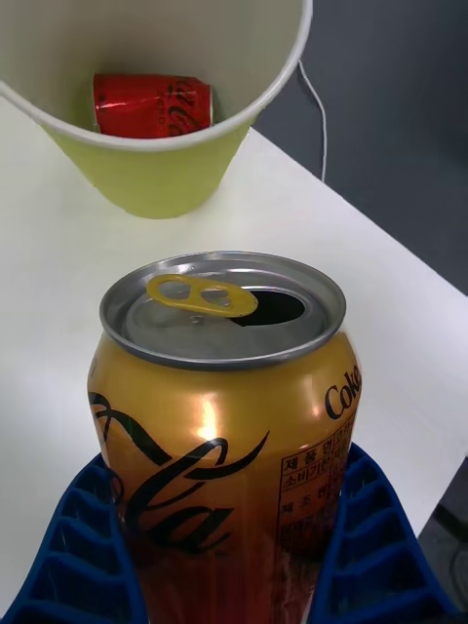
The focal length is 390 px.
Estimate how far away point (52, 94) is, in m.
0.32
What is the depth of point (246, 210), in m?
0.44
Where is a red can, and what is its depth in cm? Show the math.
Pixel: (151, 105)
Opposite edges: (94, 106), (212, 106)
Apparent span = 212 - 94 = 118 px
Real span ≈ 11.3 cm
Distance from the camera = focal length * real span / apparent span = 390 * 11.3 / 118 = 37.3 cm
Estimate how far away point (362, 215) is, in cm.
45.2
